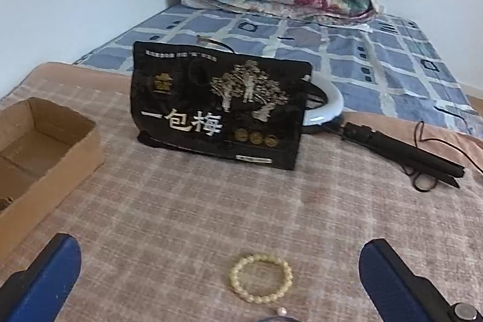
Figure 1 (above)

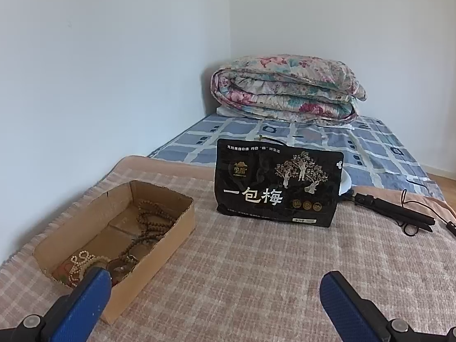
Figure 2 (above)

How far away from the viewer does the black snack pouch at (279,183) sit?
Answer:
45.4 cm.
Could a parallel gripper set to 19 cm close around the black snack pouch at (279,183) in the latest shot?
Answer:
yes
